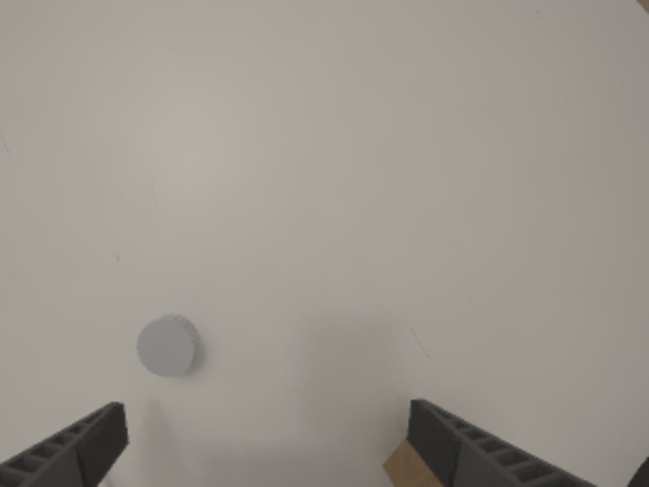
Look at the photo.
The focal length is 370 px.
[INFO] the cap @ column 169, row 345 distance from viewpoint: 5.2 in
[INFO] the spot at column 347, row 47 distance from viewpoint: 6.5 in
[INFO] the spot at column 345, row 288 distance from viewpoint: 6.4 in
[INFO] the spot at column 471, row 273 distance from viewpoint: 6.9 in
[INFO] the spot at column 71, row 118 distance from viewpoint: 5.5 in
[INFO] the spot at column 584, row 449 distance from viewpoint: 7.7 in
